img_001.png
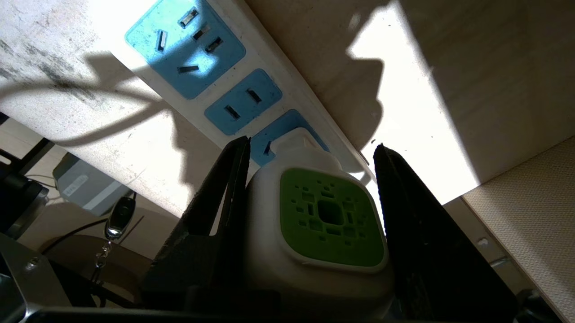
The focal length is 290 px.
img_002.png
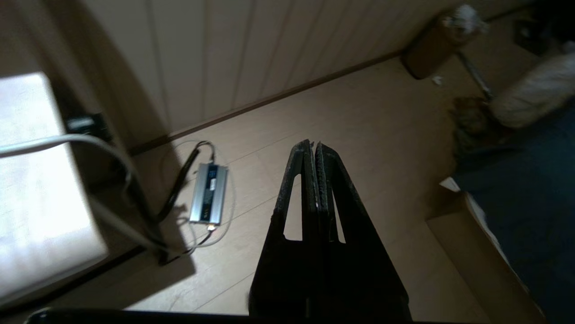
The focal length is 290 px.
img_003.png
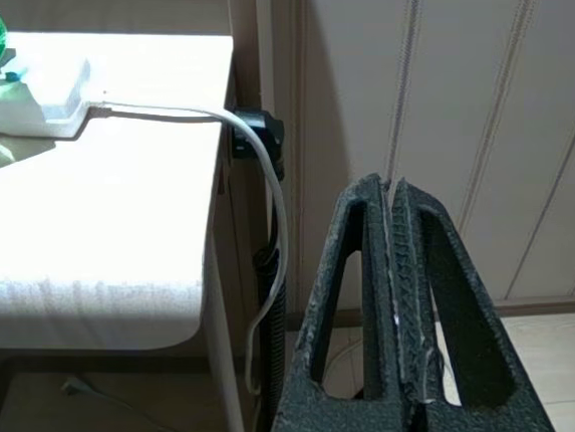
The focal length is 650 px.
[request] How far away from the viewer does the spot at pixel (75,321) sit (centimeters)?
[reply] 34.6
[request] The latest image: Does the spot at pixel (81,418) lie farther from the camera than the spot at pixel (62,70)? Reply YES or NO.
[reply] YES
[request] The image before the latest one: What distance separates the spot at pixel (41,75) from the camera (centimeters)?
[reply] 32.8
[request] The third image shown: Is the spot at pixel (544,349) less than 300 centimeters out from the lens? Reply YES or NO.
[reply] YES
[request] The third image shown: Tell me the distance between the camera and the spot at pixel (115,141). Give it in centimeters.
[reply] 36.9
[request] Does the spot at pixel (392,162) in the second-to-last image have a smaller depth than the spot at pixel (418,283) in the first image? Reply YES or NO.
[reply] NO
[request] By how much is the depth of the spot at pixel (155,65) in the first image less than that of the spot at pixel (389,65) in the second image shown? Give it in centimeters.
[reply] 154.8
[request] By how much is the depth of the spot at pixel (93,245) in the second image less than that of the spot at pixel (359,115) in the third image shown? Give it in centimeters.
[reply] 57.1
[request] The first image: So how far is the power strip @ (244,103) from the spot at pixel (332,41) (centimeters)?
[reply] 5.8
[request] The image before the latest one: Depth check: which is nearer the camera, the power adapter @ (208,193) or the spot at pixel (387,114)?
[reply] power adapter @ (208,193)
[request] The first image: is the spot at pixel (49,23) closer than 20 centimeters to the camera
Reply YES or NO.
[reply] YES
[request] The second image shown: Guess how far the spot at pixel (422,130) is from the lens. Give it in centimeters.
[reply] 155.2
